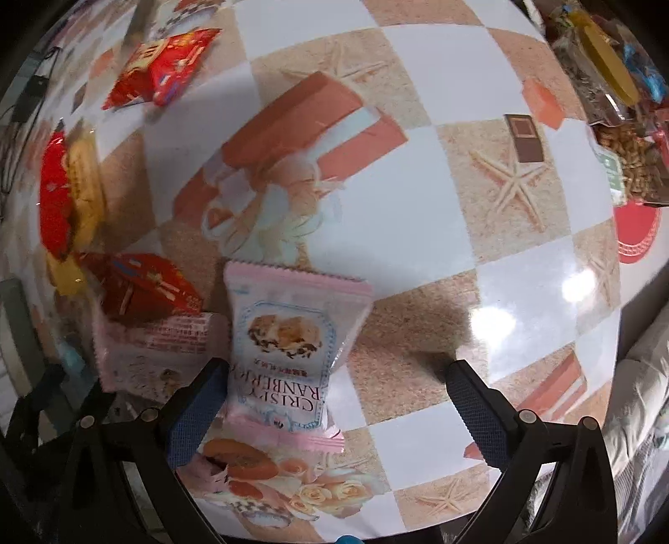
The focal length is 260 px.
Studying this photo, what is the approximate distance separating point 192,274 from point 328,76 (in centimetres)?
11.3

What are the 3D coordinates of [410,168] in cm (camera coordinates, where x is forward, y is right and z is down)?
(9.8, 3.1, -4.9)

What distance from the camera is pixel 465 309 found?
0.112 metres

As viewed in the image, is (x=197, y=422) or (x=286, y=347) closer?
(x=197, y=422)

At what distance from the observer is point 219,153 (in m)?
0.099

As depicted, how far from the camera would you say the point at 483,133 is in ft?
0.296

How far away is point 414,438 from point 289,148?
169mm

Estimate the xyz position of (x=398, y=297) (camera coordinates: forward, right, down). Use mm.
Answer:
(112, 28, 5)

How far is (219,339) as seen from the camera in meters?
0.117

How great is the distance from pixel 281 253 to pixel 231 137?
0.060 meters

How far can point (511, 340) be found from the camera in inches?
4.54

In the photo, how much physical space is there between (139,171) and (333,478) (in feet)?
0.736

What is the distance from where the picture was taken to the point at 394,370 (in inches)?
4.76

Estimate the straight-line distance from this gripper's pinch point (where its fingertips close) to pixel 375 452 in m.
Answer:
0.071

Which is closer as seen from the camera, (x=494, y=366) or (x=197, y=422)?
(x=197, y=422)

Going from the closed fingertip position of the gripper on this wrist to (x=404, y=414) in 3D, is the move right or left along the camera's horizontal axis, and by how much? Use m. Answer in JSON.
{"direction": "right", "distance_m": 0.037}

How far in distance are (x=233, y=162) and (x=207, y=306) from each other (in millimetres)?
69

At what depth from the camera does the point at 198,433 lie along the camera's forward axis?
77mm

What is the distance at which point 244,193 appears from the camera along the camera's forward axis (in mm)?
103

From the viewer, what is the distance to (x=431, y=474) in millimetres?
141

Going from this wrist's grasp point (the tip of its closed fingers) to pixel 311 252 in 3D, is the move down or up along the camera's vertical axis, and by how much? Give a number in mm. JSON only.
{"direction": "up", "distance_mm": 51}

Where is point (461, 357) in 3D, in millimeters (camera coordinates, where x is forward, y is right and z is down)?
(118, 64, 37)

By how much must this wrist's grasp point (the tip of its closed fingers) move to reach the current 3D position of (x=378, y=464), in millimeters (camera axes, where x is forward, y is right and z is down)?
(9, 26, 80)

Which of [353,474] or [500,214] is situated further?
[353,474]

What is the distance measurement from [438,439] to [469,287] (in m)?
0.097
